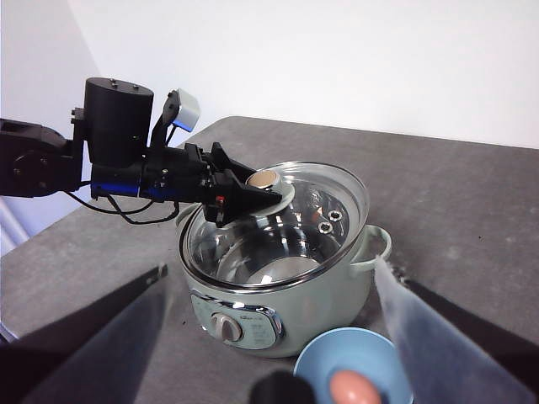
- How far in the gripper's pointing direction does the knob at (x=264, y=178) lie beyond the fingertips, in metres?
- about 0.315 metres
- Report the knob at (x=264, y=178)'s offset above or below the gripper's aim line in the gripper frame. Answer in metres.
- down: 0.066 metres
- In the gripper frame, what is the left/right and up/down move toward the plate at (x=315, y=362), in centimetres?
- right: 4.4 centimetres, down: 24.5 centimetres
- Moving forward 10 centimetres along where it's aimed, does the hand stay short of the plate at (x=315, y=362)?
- yes
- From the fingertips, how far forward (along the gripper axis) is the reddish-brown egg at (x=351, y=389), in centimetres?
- about 17.8 centimetres
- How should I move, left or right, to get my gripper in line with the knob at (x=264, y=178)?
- left
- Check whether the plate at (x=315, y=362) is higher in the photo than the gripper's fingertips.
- no
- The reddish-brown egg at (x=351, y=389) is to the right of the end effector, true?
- yes
